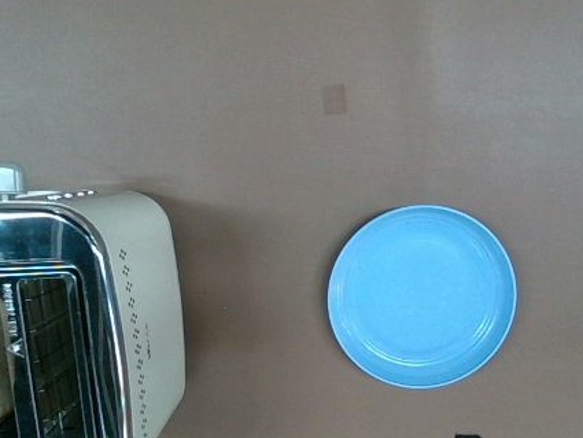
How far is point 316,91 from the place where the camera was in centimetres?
54.9

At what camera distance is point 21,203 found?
0.40 meters

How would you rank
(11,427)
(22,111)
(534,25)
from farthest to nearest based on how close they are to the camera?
(22,111)
(534,25)
(11,427)

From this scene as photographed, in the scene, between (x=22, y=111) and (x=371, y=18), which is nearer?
(x=371, y=18)

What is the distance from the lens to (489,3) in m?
0.53

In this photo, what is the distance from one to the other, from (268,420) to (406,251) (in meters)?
0.25

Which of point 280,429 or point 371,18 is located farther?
point 280,429

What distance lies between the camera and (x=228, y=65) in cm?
55.2

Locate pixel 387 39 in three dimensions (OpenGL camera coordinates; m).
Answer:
(0.097, 0.180, -0.538)

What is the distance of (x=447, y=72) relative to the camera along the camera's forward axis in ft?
1.76

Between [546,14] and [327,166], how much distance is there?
0.881ft

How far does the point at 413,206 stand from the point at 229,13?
0.27 metres

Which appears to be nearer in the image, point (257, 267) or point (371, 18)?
point (371, 18)

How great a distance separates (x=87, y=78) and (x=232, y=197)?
0.19m

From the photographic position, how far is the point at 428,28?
0.53m

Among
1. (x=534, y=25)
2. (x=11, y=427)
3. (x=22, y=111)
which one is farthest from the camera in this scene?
(x=22, y=111)

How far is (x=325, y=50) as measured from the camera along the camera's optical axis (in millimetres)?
543

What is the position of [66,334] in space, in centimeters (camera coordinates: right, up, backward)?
(-18.4, -9.5, -44.6)

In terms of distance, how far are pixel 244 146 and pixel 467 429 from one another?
400mm

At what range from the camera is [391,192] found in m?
0.56

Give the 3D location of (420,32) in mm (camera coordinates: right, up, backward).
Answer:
(130, 187, -535)

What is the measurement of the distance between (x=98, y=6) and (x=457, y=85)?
1.211 feet

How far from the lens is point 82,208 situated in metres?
0.42
